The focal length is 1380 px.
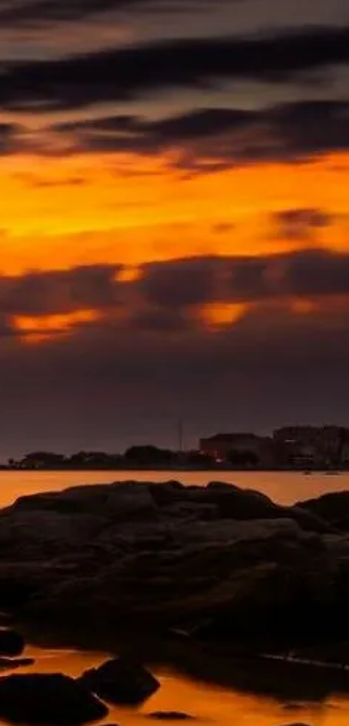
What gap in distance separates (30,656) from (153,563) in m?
6.28

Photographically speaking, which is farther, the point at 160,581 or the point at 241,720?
the point at 160,581

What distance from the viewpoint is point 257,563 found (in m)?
30.7

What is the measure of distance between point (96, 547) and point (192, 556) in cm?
518

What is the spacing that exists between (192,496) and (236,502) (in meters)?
2.68

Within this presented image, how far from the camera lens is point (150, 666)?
26.6m

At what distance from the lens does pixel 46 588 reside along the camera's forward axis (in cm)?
3425

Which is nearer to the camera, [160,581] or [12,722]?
[12,722]

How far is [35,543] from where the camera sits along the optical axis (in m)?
38.9

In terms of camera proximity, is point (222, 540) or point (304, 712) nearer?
point (304, 712)

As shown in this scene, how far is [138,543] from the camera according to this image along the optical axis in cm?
3651

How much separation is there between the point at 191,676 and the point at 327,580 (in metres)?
4.89

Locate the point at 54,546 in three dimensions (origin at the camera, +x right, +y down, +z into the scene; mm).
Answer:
(-3338, 5133, 38269)

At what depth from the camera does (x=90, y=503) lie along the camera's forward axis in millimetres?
42950

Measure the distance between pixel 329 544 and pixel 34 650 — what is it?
26.1 feet

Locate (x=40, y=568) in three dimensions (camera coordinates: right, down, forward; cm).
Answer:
(-353, 542, 3603)

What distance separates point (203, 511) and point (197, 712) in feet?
70.4

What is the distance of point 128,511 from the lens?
4186cm

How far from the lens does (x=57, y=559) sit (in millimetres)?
36736

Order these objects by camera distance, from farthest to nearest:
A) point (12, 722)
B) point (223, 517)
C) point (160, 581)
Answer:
point (223, 517) > point (160, 581) > point (12, 722)

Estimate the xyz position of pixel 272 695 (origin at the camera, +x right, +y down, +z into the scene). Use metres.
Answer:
(1.67, 5.70, 23.43)

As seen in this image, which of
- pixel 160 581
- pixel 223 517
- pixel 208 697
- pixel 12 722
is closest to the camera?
pixel 12 722

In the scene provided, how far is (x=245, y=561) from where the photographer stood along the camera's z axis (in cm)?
3123
